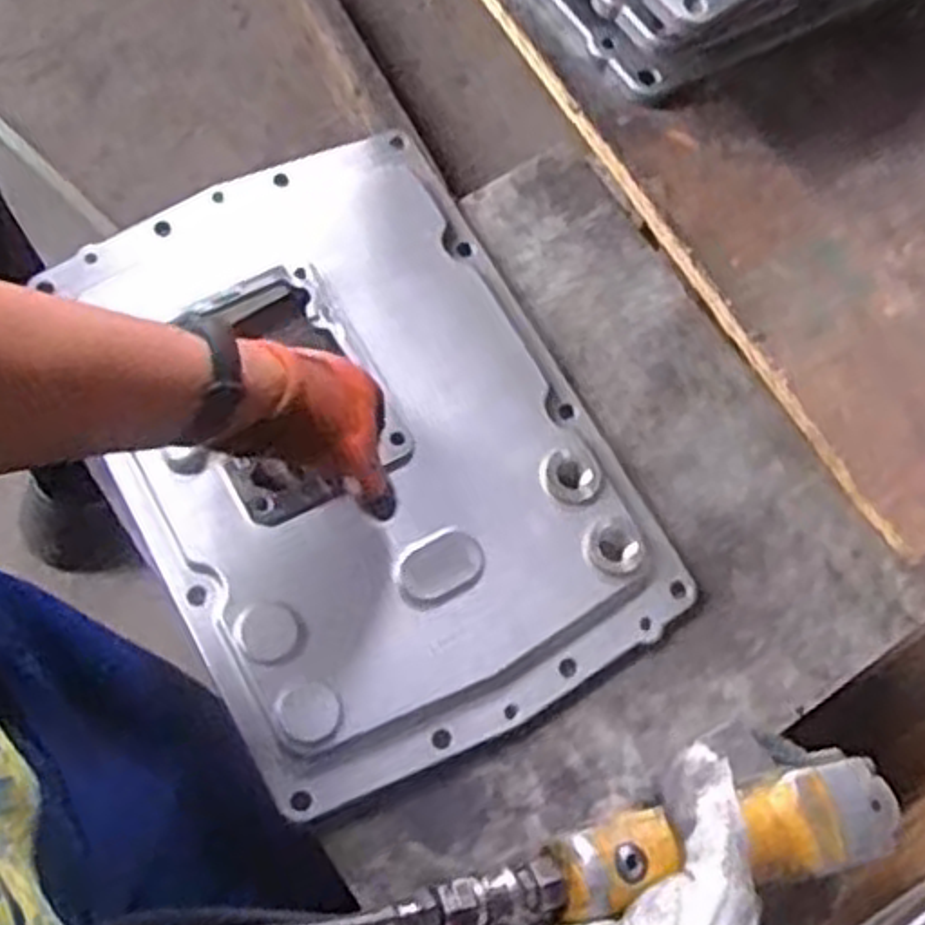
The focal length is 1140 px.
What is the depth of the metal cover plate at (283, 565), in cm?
71.4
